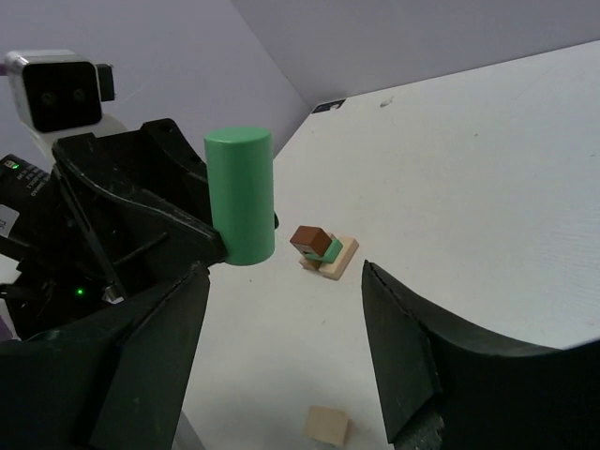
Q: A horizontal line sweeps down the photo from the top edge. Which of the mint-green cylinder at pixel (238, 150) or the light tan wooden block at pixel (325, 426) does it touch first?
A: the mint-green cylinder
Q: Someone ordered these by distance from the lens, farthest first: the mint-green cylinder at pixel (238, 150), then the light tan wooden block at pixel (325, 426). Is that wrong or correct?
A: wrong
Q: Moving your eyes downward from the top of the picture, which do you hit first: the mint-green cylinder at pixel (238, 150) or the light tan wooden block at pixel (325, 426)?
A: the mint-green cylinder
Q: A robot ignoring depth compares the image sizes of the mint-green cylinder at pixel (238, 150) and the light tan wooden block at pixel (325, 426). Would it overestimate or underestimate the true size of the mint-green cylinder at pixel (238, 150) relative to the light tan wooden block at pixel (325, 426)?
A: overestimate
